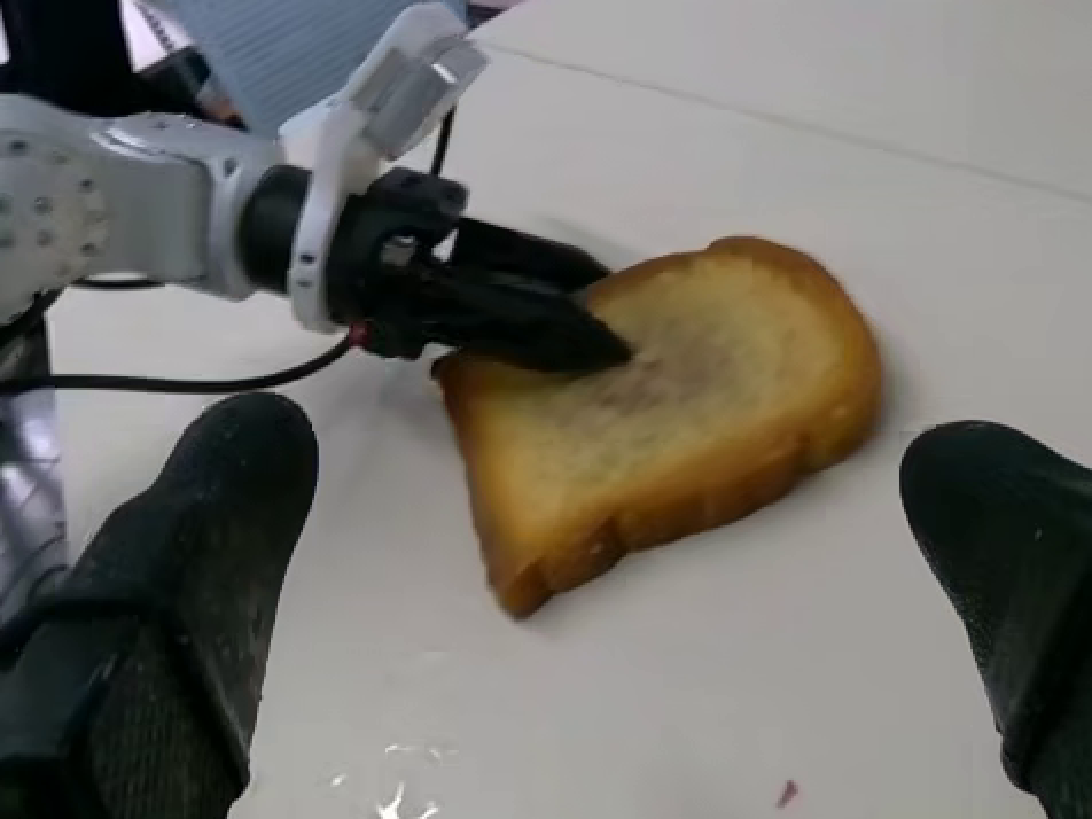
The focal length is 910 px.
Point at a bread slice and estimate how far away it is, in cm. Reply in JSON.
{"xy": [749, 388], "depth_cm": 27.8}
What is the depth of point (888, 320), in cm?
31.2
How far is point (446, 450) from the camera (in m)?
0.342
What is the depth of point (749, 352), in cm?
29.1
